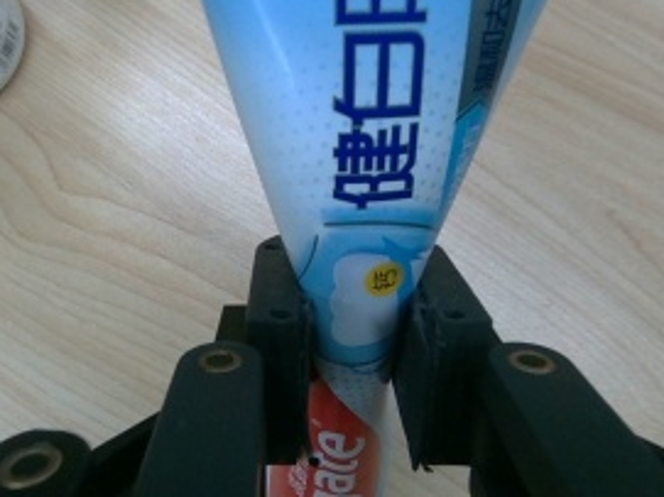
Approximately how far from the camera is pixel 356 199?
69 millimetres

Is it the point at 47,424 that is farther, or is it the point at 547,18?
the point at 547,18

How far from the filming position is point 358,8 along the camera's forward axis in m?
0.054

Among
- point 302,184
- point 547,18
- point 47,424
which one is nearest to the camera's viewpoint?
point 302,184

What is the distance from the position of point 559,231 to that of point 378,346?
0.473ft

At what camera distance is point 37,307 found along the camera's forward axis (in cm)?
20.2

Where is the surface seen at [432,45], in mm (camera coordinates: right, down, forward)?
(11, -22, 58)

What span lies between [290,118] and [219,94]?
16.5 cm

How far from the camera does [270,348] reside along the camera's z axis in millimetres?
77

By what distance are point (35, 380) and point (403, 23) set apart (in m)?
0.202

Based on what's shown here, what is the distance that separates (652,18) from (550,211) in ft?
0.301

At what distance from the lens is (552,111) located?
0.214 metres

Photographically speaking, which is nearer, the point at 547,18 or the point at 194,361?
the point at 194,361

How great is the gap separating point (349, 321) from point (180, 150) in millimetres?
152

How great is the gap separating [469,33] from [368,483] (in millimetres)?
88

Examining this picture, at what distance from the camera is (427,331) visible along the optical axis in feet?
0.262

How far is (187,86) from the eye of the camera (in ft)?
0.706

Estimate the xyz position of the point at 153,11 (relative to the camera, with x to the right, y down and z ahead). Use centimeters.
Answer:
(-7.6, -10.1, 22.0)

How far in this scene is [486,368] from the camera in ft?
0.242

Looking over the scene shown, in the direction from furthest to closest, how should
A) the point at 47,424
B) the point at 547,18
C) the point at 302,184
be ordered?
the point at 547,18, the point at 47,424, the point at 302,184

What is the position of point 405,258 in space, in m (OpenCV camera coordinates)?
(0.010, 0.001, 0.077)

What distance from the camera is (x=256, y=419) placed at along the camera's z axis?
0.196ft
